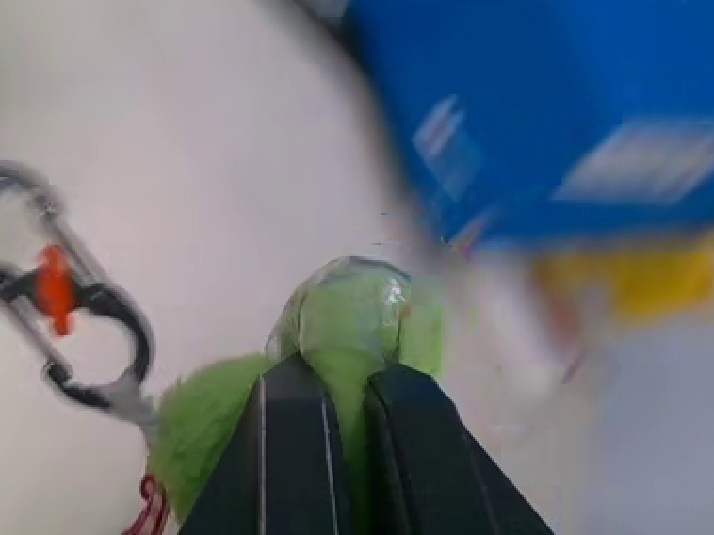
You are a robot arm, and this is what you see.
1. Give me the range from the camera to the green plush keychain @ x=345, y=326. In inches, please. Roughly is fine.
4
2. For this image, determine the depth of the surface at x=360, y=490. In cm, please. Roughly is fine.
7
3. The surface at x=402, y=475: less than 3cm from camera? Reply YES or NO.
NO
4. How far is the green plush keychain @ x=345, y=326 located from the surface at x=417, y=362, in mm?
12
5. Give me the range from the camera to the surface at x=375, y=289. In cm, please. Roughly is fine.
10
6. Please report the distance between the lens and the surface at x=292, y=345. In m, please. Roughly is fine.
0.10
